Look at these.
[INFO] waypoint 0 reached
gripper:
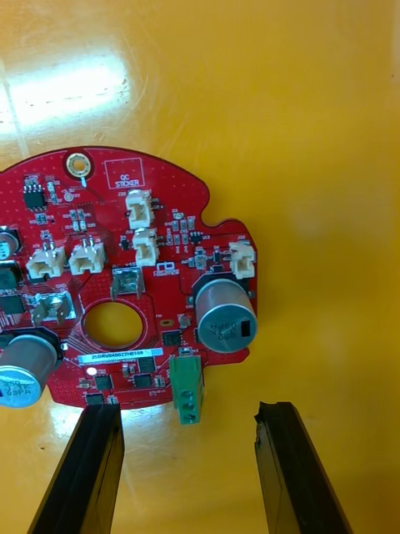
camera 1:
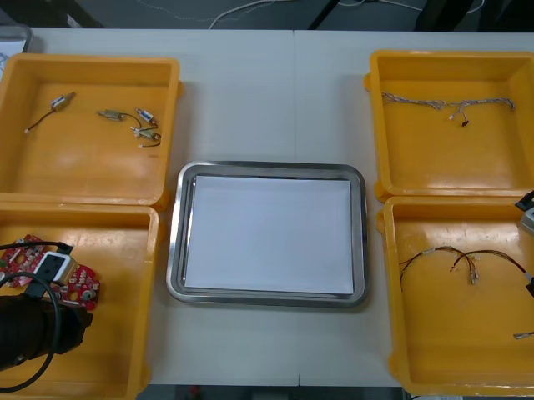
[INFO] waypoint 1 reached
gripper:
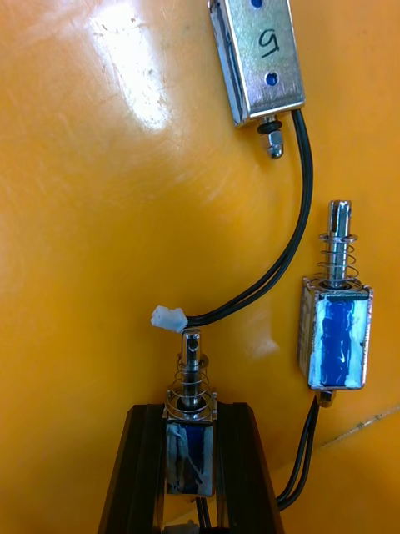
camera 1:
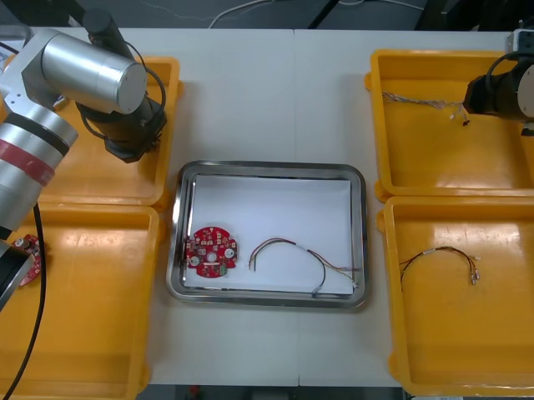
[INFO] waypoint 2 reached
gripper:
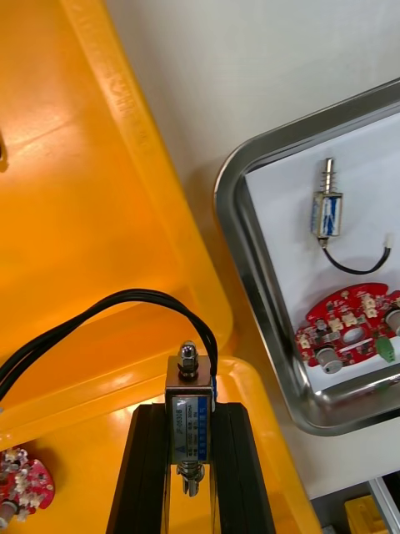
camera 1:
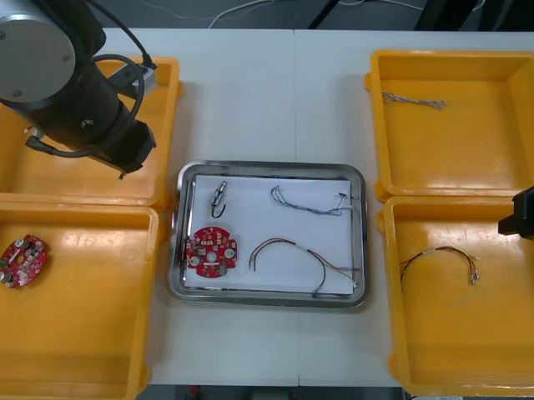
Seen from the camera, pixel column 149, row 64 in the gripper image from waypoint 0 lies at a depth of four inches.
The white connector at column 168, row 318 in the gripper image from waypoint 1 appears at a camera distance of four inches.
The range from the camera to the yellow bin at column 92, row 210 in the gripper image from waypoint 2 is nine inches.
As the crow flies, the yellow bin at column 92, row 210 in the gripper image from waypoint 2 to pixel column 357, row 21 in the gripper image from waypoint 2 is eight inches.
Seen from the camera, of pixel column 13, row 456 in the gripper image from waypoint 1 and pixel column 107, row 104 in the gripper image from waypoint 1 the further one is pixel column 13, row 456 in the gripper image from waypoint 1.
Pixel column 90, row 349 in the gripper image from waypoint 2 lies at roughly nine inches from the camera.
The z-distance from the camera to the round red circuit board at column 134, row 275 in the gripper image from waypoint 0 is four inches.
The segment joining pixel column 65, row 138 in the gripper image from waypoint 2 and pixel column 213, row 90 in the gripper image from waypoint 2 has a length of four inches.
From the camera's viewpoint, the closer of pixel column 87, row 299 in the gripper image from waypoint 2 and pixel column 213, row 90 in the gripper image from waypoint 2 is pixel column 213, row 90 in the gripper image from waypoint 2.
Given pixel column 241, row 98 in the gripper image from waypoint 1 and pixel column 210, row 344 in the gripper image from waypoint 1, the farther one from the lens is pixel column 210, row 344 in the gripper image from waypoint 1.
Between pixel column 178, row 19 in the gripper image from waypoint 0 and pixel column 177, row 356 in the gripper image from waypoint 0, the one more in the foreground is pixel column 178, row 19 in the gripper image from waypoint 0.
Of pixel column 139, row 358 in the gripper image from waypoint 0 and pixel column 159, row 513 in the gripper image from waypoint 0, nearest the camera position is pixel column 139, row 358 in the gripper image from waypoint 0.
